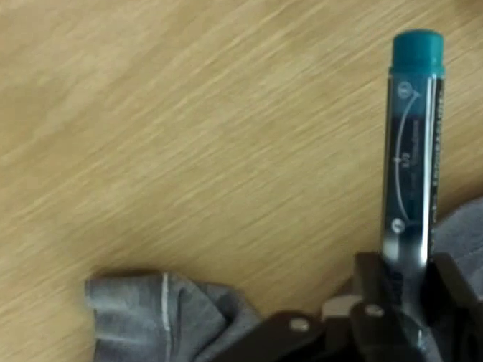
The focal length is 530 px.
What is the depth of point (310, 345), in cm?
11.4
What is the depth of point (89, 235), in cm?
27.9
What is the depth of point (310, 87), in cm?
25.7
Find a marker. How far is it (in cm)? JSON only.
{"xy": [413, 150], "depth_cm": 14.5}
